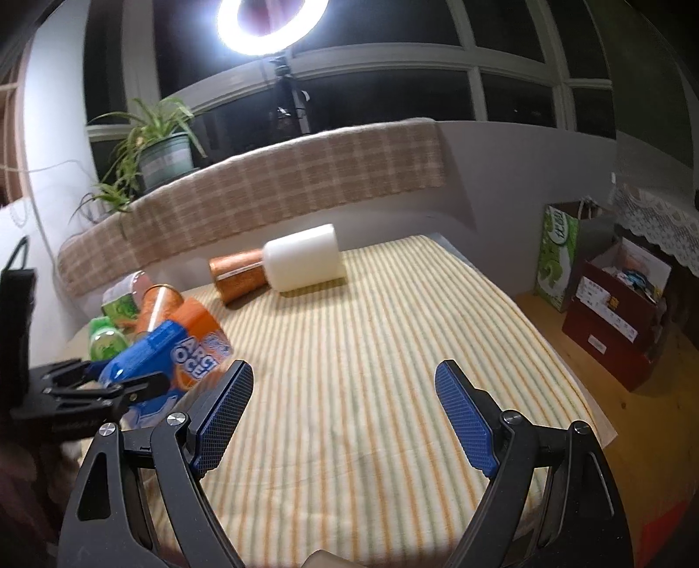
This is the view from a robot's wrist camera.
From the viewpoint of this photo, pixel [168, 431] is 62 mm away.
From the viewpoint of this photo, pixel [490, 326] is 229 mm away.
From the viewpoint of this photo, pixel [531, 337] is 200 mm away.
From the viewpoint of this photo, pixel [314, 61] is 837 mm away.
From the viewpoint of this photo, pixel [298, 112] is 474 mm away.
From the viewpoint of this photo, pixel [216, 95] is 842 mm away.
